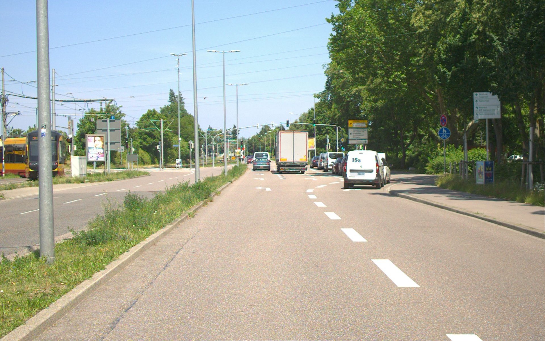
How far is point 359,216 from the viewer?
25.0 metres

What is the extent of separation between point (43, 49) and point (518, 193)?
22749mm

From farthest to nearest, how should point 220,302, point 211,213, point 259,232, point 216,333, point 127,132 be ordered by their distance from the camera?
point 127,132, point 211,213, point 259,232, point 220,302, point 216,333

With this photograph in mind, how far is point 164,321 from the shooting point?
8.94 m

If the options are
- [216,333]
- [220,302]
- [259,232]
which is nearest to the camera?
[216,333]

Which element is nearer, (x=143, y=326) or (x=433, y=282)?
(x=143, y=326)

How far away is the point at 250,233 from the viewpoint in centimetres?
1901

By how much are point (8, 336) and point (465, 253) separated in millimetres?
9445

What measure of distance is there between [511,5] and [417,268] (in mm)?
29987

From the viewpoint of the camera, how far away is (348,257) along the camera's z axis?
1477cm

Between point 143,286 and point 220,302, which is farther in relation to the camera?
point 143,286

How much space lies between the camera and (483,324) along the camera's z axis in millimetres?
9093

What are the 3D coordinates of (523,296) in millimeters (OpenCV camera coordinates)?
(2852, 1452, 10971)

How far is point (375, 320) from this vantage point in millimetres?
9171

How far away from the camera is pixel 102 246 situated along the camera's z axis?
15.2m

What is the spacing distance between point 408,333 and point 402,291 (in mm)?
2506

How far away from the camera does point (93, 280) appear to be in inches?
435

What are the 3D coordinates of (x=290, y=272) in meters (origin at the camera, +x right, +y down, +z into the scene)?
(0.26, 1.39, 12.82)

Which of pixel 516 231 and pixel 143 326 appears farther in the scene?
pixel 516 231

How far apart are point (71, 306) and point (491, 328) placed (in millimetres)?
3938

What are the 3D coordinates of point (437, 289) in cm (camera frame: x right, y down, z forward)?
(194, 142, 1132)

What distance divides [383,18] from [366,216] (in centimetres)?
5029

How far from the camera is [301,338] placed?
27.4 feet
